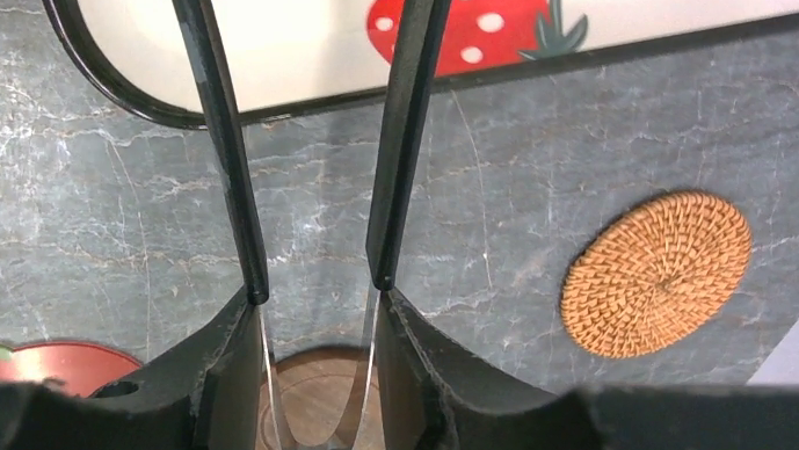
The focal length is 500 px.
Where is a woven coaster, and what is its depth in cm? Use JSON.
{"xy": [652, 281], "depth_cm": 25.1}
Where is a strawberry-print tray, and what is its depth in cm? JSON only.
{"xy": [543, 8], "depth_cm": 18.2}
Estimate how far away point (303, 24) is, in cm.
17.2
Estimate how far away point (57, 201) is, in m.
0.19
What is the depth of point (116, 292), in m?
0.22
